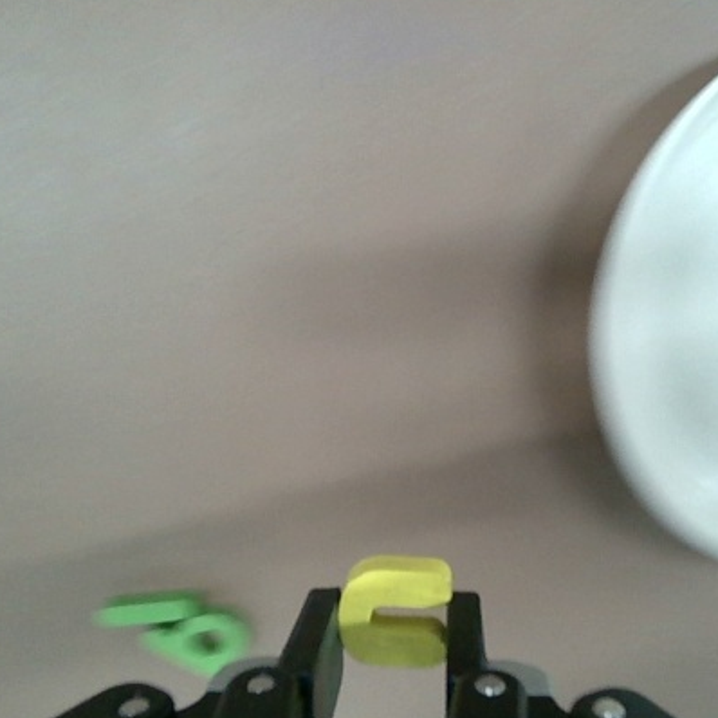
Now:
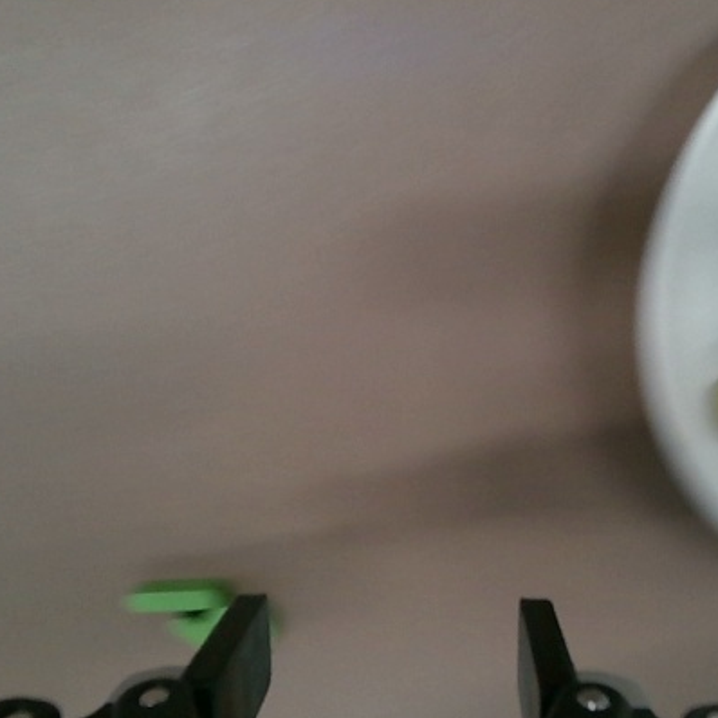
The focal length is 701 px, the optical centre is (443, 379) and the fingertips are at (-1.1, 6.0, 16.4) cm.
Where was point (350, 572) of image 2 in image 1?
[319, 577]
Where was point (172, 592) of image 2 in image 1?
[146, 604]
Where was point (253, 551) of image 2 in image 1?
[226, 560]
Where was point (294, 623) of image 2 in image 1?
[263, 630]
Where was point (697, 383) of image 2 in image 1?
[638, 393]
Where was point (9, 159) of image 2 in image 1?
[3, 176]
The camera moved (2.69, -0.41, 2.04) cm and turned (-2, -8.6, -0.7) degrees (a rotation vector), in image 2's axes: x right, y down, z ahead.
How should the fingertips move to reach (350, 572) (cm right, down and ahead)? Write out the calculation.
Match in image 1: (319, 577)
Lens distortion: small
Corrected for the turn = (319, 577) rotated by (2, 8.6, 0.7) degrees = (424, 547)
Parallax in x = 424 − 350 = 74 px
Pixels from centre = 424 − 443 = -19 px
Depth = (focal length × move right − pixels from centre × move ahead) / parallax = (701 × 2.69 − (-19) × 2.04) / 74 = (1885.69 − (-38.76)) / 74 = 1924.45 / 74 = 26.0 cm
Right of the camera = (x − centre x) × depth / focal length = (350 − 443) × 26.0 / 701 = -3.4 cm
Down from the camera = (y − centre y) × depth / focal length = (572 − 379) × 26.0 / 701 = 7.2 cm
From the fingertips = (right, down, depth) − fingertips = (-3.4, 7.2, 26.0) − (-1.1, 6.0, 16.4) = (-2.3, 1.2, 9.6) cm
Between the fingers? no
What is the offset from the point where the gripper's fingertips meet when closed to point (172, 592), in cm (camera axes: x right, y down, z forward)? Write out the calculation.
Match in image 1: (146, 604)
Lens distortion: small
Corrected for the turn = (146, 604) rotated by (2, 8.6, 0.7) degrees = (263, 564)
Parallax in x = 263 − 172 = 91 px
Pixels from centre = 263 − 443 = -180 px
Depth = (focal length × move right − pixels from centre × move ahead) / parallax = (701 × 2.69 − (-180) × 2.04) / 91 = (1885.69 − (-367.2)) / 91 = 2252.89 / 91 = 24.8 cm
Right of the camera = (x − centre x) × depth / focal length = (172 − 443) × 24.8 / 701 = -9.6 cm
Down from the camera = (y − centre y) × depth / focal length = (592 − 379) × 24.8 / 701 = 7.5 cm
From the fingertips = (right, down, depth) − fingertips = (-9.6, 7.5, 24.8) − (-1.1, 6.0, 16.4) = (-8.5, 1.5, 8.4) cm
Between the fingers? no
